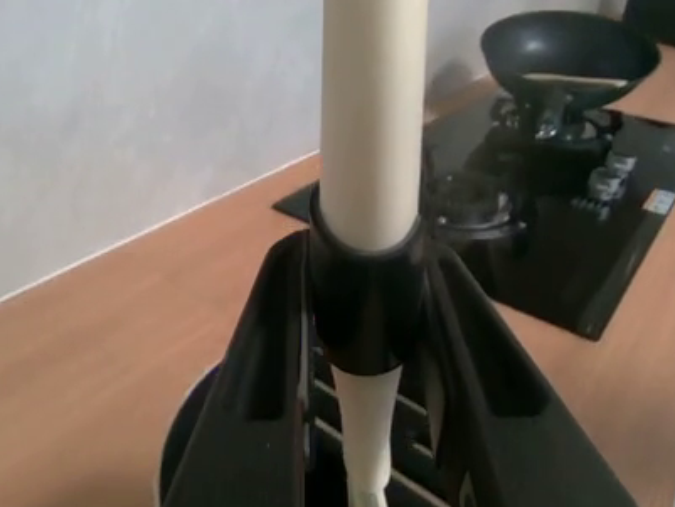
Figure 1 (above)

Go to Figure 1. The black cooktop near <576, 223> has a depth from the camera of 67.1 cm.
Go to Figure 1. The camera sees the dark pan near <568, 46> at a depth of 91.5 cm.
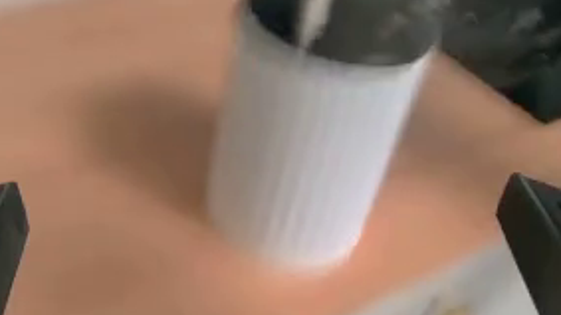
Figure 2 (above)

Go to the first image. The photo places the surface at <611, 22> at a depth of 89.7 cm.
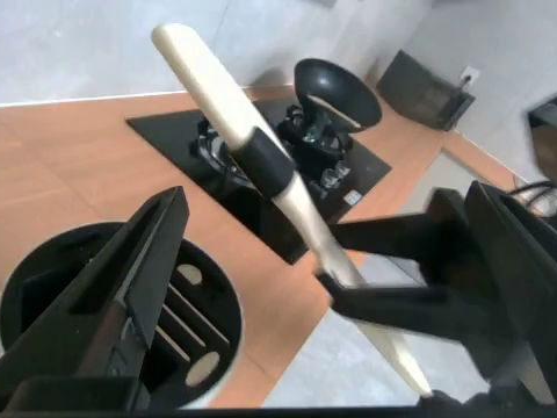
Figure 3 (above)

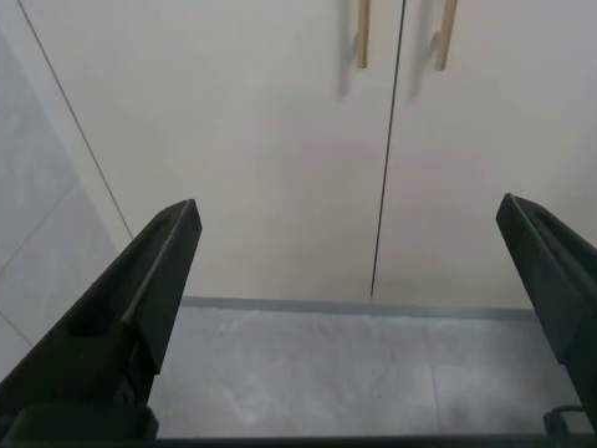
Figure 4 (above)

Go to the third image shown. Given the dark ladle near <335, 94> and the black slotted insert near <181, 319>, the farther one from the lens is the dark ladle.
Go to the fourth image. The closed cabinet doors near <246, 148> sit 55.8 cm from the camera.
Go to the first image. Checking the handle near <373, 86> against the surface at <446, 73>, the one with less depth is the handle near <373, 86>.
